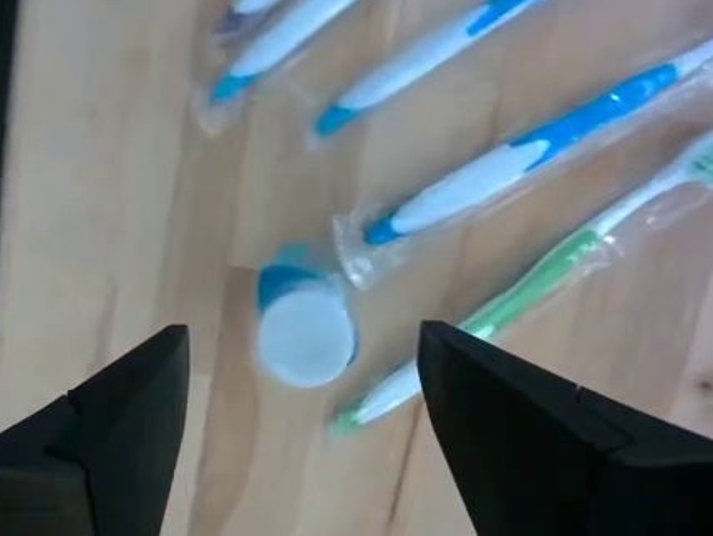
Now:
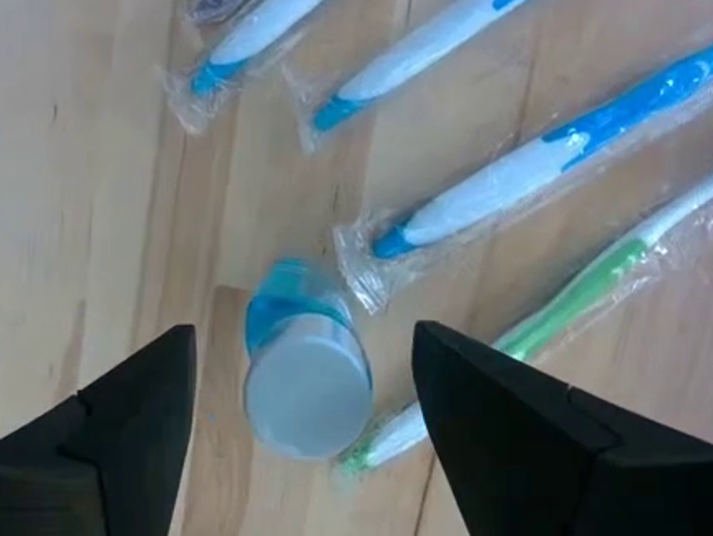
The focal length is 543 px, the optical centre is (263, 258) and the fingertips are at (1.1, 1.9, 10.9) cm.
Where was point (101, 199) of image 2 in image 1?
[132, 192]
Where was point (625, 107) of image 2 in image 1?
[579, 118]
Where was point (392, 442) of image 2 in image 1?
[378, 401]
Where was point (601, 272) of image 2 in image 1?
[558, 259]
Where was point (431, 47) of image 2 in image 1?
[416, 66]
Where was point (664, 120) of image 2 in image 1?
[611, 130]
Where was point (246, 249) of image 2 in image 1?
[256, 235]
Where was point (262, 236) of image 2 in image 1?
[271, 224]
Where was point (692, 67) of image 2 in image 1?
[636, 86]
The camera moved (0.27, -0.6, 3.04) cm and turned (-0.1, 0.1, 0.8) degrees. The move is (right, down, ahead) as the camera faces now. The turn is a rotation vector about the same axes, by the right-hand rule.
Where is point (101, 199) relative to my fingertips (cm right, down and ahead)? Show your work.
In image 1: (132, 192)
Lens distortion: small
Corrected for the turn = (132, 192) rotated by (0.1, -0.1, -0.8) degrees = (130, 193)
Parallax in x = 130 − 101 = 29 px
Pixels from centre = 130 − 263 = -133 px
Depth = (focal length × move right − pixels from centre × move ahead) ÷ parallax = (543 × 0.27 − (-133) × 3.04) ÷ 29 = (146.61 − (-404.32)) ÷ 29 = 550.93 ÷ 29 = 19.0 cm
Right of the camera = (x − centre x) × depth ÷ focal length = (101 − 263) × 19.0 ÷ 543 = -5.7 cm
Down from the camera = (y − centre y) × depth ÷ focal length = (199 − 258) × 19.0 ÷ 543 = -2.1 cm
From the fingertips = (right, down, depth) − fingertips = (-5.7, -2.1, 19.0) − (1.1, 1.9, 10.9) = (-6.8, -4.0, 8.1) cm
Would closing now pinch that exact spot? no
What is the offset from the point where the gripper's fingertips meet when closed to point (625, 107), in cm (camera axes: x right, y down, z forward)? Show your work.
In image 1: (579, 118)
Lens distortion: small
Corrected for the turn = (579, 118) rotated by (0.1, -0.1, -0.8) degrees = (576, 113)
Parallax in x = 576 − 625 = -49 px
Pixels from centre = 576 − 263 = 313 px
Depth = (focal length × move right − pixels from centre × move ahead) ÷ parallax = (543 × 0.27 − 313 × 3.04) ÷ (-49) = (146.61 − 951.52) ÷ (-49) = -804.91 ÷ (-49) = 16.4 cm
Right of the camera ≈ 11.1 cm
Down from the camera ≈ -4.6 cm
From the fingertips = (right, down, depth) − fingertips = (11.1, -4.6, 16.4) − (1.1, 1.9, 10.9) = (10.0, -6.5, 5.5) cm
Would closing now pinch that exact spot? no
